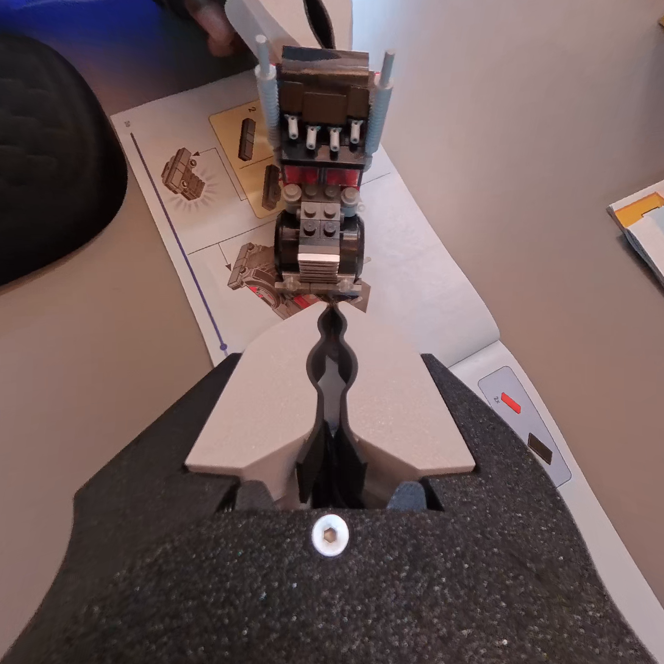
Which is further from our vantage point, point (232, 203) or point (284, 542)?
point (232, 203)

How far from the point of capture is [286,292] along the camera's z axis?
0.484 feet

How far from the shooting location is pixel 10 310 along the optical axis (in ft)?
0.465

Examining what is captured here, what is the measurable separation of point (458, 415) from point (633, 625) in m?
0.144

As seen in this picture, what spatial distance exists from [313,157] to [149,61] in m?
0.142

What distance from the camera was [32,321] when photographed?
5.56 inches

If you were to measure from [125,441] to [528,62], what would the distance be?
30.4 centimetres

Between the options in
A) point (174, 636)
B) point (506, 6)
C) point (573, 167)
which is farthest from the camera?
point (506, 6)

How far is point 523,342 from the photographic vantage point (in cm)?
14.8

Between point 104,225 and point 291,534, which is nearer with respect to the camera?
point 291,534

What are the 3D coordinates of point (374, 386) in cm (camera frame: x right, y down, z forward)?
(1.2, 1.5, 8.4)

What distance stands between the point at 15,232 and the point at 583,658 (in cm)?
20.8

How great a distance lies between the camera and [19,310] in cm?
14.2

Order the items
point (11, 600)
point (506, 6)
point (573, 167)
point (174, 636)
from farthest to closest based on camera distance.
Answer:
1. point (506, 6)
2. point (573, 167)
3. point (11, 600)
4. point (174, 636)

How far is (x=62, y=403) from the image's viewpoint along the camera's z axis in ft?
0.443

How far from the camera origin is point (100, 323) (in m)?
0.142

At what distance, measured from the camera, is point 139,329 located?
0.468ft

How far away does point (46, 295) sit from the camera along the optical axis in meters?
0.144

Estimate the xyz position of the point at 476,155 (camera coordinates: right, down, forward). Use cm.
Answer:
(8.2, -10.0, 16.8)

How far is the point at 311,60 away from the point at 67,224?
0.414ft

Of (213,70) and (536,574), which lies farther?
(213,70)

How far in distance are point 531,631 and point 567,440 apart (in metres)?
0.129

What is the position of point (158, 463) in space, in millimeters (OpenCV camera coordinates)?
(-36, 28, 66)
